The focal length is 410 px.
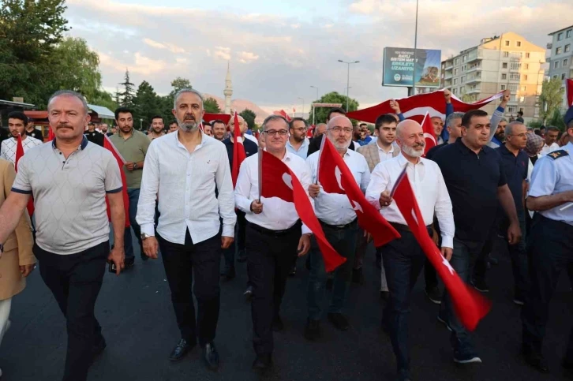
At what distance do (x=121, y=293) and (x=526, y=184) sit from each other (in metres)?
5.54

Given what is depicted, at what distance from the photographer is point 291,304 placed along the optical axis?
486cm

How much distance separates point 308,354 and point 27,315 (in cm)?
311

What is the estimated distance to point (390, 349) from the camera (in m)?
3.80

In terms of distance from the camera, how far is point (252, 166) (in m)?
3.73

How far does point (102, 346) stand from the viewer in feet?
12.2

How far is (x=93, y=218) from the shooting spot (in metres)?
3.05

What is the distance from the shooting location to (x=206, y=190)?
345 cm

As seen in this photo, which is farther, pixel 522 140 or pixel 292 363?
pixel 522 140

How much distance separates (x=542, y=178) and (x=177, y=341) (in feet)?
11.8

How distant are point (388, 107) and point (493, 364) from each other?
4.41 metres

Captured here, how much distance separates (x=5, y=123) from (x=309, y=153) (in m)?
21.6

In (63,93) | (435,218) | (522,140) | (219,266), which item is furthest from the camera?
(522,140)

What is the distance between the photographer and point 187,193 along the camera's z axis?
3369 millimetres

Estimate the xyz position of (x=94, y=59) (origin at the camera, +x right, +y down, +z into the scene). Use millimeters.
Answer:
(-22892, -15606, 48531)

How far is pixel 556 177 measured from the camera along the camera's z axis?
3393mm

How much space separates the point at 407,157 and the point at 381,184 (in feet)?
1.07

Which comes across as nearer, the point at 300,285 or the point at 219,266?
the point at 219,266

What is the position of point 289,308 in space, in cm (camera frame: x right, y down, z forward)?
(3, 138, 474)

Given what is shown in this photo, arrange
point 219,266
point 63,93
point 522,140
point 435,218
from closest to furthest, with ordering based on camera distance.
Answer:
point 63,93, point 219,266, point 435,218, point 522,140

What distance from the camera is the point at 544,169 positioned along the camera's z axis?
135 inches

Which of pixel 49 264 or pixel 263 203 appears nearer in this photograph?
pixel 49 264

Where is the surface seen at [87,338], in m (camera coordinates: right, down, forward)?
(-1.42, 1.06, 2.91)
